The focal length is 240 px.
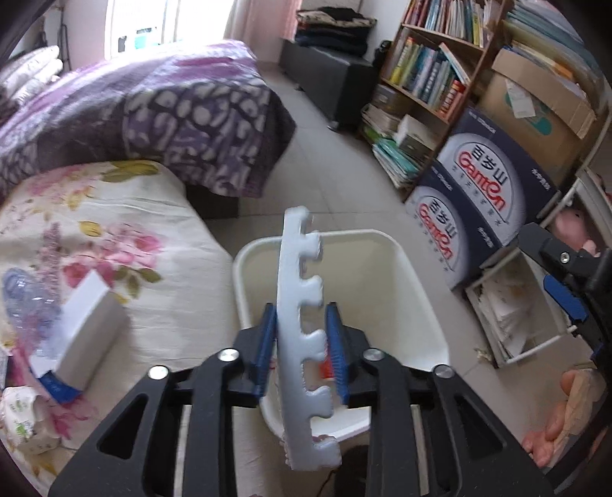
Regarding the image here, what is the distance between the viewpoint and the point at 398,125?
84.3 cm

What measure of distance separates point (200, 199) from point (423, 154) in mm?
749

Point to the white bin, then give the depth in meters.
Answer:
[406,268], 0.294 meters

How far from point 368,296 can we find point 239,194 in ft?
0.99

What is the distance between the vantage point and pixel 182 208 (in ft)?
0.98

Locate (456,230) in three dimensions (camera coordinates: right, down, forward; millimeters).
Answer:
(466, -70, 600)

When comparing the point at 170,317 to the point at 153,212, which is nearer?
the point at 170,317

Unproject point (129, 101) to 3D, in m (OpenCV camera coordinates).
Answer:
(-0.321, -0.283, 0.278)

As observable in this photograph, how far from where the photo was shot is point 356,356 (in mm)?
78

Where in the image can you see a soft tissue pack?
[27, 421]

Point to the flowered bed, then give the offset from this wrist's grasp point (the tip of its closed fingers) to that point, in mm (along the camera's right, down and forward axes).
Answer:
(153, 268), offset (-156, -20, 83)

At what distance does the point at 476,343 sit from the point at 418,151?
0.68 meters

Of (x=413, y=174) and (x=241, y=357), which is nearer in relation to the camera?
(x=241, y=357)

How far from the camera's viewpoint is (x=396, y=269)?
12.14 inches

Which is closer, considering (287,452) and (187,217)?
(287,452)

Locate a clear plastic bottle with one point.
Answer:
(27, 302)

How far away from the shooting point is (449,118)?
21.55 inches

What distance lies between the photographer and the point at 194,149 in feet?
1.19

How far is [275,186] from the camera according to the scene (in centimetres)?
72.7

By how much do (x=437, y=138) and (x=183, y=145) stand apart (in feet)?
2.86

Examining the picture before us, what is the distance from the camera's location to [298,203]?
2.312 feet
